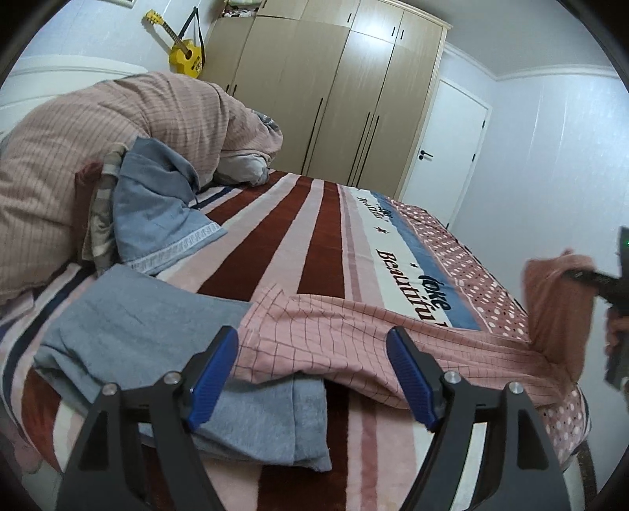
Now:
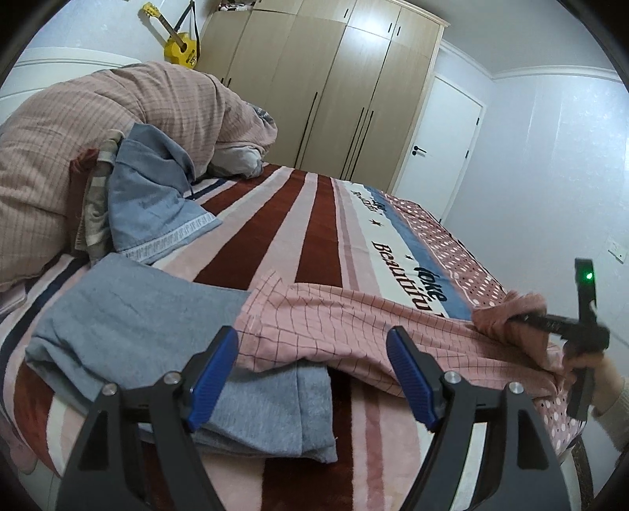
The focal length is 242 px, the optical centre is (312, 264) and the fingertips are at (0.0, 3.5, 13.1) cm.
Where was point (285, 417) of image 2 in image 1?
[280, 427]
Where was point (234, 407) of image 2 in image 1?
[232, 416]
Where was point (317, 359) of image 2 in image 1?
[313, 372]
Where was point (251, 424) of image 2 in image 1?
[247, 433]
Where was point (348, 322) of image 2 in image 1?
[348, 333]
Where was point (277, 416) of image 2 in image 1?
[273, 426]
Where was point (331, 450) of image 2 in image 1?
[325, 460]
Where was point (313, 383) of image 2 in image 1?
[308, 396]
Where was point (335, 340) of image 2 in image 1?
[333, 353]
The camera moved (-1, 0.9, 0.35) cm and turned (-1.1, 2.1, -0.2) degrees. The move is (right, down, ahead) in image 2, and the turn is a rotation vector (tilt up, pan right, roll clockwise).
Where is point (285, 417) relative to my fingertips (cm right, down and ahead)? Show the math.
Match in image 1: (280, 427)
Lens distortion: too large to triangulate
Depth by eye: about 14.1 cm
Right of the camera: about -1.9 cm
Down from the camera: about 10.4 cm
From the fingertips = (right, down, depth) - fingertips = (-1.9, 10.4, 14.1) - (0.0, 3.5, 13.1) = (-1.9, 6.9, 1.0) cm
Would closing now pinch that exact spot? no
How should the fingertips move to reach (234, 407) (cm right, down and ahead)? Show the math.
Match in image 1: (232, 416)
Lens distortion: too large to triangulate
Depth by eye: about 14.0 cm
Right of the camera: about -5.4 cm
Down from the camera: about 9.9 cm
From the fingertips = (right, down, depth) - fingertips = (-5.4, 9.9, 14.0) - (0.0, 3.5, 13.1) = (-5.4, 6.4, 0.9) cm
Would closing now pinch that exact spot? no
